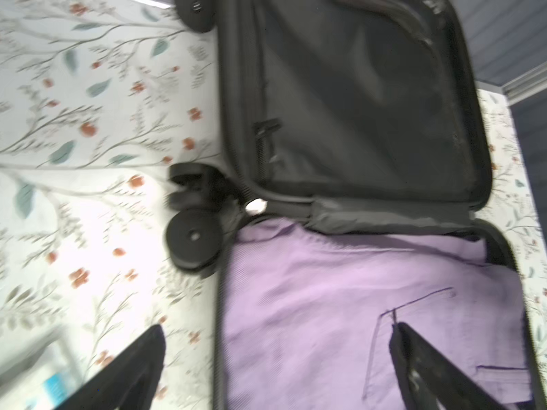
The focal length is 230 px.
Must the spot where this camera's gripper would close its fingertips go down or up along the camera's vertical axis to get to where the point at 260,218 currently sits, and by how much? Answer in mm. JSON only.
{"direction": "up", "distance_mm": 41}

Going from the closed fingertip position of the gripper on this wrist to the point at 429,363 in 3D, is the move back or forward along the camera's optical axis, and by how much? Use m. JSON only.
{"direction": "back", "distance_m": 0.023}

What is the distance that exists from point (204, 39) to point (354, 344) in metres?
0.398

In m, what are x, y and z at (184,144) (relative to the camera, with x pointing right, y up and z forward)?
(-0.112, 0.071, 0.292)

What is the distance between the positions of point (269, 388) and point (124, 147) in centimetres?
27.7

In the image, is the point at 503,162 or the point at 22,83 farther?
the point at 503,162

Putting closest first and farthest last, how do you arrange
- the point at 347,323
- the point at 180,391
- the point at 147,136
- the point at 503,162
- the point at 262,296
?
the point at 262,296, the point at 347,323, the point at 180,391, the point at 147,136, the point at 503,162

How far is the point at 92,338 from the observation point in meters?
0.229

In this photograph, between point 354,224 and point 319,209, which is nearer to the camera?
point 319,209

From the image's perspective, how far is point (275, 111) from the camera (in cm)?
23.2

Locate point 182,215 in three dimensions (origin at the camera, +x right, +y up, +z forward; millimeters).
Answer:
(-93, -10, 236)

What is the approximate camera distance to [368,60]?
11.83 inches

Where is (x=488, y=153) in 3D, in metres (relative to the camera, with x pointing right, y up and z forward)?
(0.292, 0.065, 0.307)

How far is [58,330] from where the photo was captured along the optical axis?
8.79 inches

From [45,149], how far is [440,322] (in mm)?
463

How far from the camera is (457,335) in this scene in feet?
0.847

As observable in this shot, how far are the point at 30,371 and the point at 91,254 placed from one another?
0.336 feet

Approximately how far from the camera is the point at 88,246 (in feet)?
0.795

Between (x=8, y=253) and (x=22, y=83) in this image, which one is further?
(x=22, y=83)

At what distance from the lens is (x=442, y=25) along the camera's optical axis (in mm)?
356

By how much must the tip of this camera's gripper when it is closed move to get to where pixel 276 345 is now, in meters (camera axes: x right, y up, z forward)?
(0.002, -0.057, 0.096)

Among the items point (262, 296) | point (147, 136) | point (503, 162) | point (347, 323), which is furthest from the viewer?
point (503, 162)

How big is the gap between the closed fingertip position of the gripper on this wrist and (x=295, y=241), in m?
0.103

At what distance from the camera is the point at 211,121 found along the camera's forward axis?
0.308 m

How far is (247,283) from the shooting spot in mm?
178

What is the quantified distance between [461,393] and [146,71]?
37.6 cm

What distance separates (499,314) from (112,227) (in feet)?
1.505
